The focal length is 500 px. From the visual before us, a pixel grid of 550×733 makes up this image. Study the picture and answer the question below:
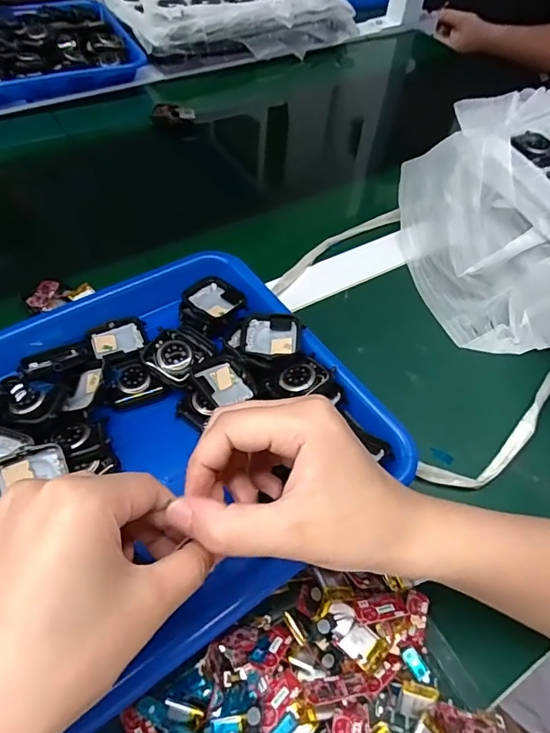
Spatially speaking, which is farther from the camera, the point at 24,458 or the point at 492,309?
the point at 492,309

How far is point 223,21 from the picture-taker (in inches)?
25.71

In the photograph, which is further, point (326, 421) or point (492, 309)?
point (492, 309)

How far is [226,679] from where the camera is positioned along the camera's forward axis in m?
0.254

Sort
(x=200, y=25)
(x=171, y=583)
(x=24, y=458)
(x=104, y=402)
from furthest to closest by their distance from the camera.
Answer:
(x=200, y=25) → (x=104, y=402) → (x=24, y=458) → (x=171, y=583)

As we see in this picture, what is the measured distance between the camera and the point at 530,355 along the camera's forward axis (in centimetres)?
40.9

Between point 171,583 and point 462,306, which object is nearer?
point 171,583

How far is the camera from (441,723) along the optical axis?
25.7 centimetres

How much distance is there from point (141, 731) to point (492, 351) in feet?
1.167

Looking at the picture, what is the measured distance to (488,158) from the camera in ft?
1.342

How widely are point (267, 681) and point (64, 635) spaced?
0.457 feet

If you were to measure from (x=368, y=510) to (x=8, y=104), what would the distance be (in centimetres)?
65.4

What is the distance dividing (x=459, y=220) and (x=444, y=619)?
309 mm

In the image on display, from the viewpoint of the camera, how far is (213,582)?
26.2cm

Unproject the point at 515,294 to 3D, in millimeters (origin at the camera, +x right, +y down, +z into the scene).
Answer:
(198, -59, 406)

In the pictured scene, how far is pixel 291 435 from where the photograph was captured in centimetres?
21.6

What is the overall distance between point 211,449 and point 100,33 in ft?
2.173

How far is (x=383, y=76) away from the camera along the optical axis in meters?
0.876

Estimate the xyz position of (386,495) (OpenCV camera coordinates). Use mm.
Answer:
(51, 59, 225)

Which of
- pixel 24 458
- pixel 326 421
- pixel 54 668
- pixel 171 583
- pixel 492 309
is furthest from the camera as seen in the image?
pixel 492 309

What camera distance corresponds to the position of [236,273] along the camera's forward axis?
40.1cm

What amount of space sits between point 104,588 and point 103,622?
11 mm

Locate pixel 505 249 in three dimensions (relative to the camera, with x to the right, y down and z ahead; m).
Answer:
(0.188, -0.095, 0.403)
